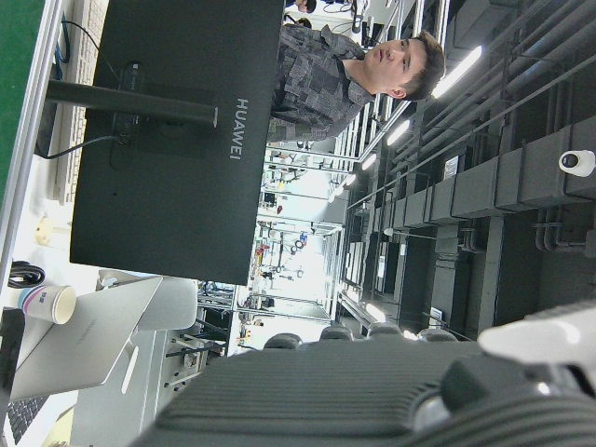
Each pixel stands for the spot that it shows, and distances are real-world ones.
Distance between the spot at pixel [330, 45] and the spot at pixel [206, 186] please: As the crow flies, the spot at pixel [330, 45] to the spot at pixel [206, 186] is 0.927 meters.
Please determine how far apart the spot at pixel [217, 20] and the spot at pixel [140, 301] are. A straight line from the spot at pixel [217, 20] to the spot at pixel [140, 301] would be 0.557 meters long.
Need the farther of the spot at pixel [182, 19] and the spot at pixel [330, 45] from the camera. Given the spot at pixel [182, 19] and the spot at pixel [330, 45], the farther one from the lens is the spot at pixel [330, 45].
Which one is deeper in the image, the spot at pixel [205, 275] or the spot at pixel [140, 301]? Seen from the camera, of the spot at pixel [140, 301] and the spot at pixel [205, 275] the further one is the spot at pixel [140, 301].
